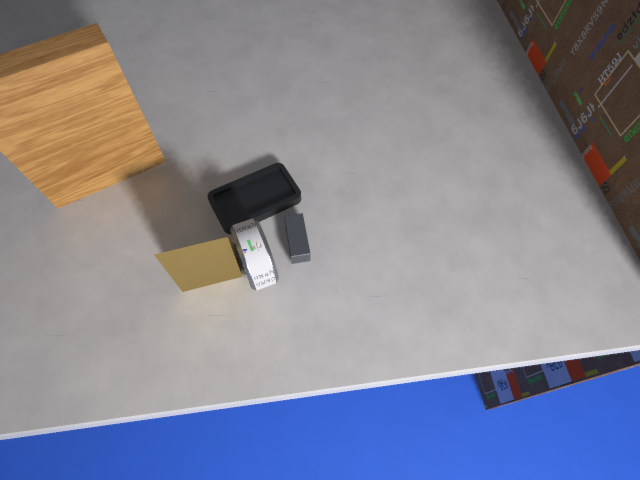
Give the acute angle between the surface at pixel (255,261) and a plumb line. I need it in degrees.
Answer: 52
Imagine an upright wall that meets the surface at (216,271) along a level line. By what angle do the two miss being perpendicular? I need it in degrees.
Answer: 90
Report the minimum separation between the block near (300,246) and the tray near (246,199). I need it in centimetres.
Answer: 2.0
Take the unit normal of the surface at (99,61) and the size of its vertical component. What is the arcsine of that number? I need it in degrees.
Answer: 0
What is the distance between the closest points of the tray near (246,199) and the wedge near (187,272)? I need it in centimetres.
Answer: 1.7
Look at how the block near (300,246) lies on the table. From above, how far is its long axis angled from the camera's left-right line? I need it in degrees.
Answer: 80
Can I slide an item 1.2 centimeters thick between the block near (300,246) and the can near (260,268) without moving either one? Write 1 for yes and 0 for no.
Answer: 1
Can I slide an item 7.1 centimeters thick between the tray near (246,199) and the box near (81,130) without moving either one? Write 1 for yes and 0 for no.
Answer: 1
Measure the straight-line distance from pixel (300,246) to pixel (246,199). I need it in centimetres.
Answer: 11.6
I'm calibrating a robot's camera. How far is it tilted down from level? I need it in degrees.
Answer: 62
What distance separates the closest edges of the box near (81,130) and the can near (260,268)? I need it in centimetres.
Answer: 18.7
